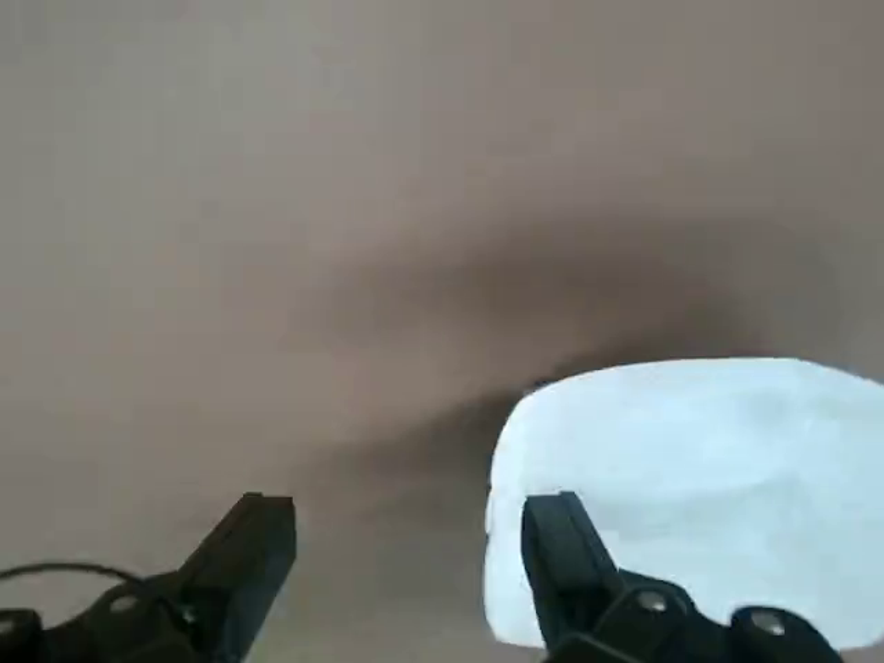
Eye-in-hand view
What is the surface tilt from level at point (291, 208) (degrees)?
0
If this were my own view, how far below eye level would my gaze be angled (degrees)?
72
